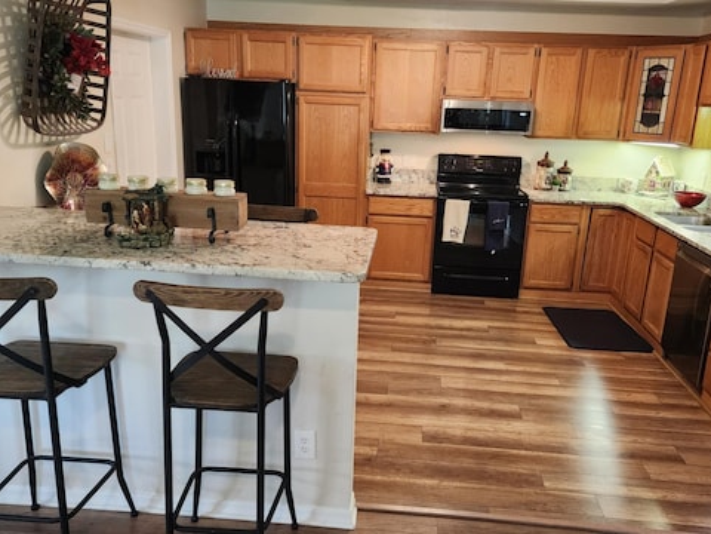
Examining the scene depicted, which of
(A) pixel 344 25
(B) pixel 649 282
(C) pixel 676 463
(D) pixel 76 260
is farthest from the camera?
(A) pixel 344 25

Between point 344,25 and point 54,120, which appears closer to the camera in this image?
point 54,120

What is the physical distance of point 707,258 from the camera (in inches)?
137

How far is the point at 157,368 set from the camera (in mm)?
2341

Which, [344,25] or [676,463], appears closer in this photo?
[676,463]

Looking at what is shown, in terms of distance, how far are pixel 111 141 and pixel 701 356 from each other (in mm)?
3780

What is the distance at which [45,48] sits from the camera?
277 centimetres

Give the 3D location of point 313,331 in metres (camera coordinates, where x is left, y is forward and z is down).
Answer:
(0.15, 2.24, 0.23)

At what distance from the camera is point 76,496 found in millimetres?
2507

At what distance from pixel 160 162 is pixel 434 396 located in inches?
111

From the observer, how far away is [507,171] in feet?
18.2

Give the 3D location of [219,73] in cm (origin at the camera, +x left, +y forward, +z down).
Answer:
(108, 498, -155)

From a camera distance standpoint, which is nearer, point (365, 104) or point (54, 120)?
point (54, 120)

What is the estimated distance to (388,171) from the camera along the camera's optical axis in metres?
5.51

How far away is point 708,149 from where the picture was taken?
4432 millimetres

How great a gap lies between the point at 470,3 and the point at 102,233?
12.8 ft

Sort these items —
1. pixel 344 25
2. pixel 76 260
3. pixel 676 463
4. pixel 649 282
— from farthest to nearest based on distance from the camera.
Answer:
pixel 344 25
pixel 649 282
pixel 676 463
pixel 76 260

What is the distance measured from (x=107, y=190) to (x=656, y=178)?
4612mm

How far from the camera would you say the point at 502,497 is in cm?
262

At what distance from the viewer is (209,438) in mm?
2397

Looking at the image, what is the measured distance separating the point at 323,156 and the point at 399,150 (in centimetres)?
87

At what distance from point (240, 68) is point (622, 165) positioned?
135 inches

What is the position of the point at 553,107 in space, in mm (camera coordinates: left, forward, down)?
(-1654, 5095, -1331)
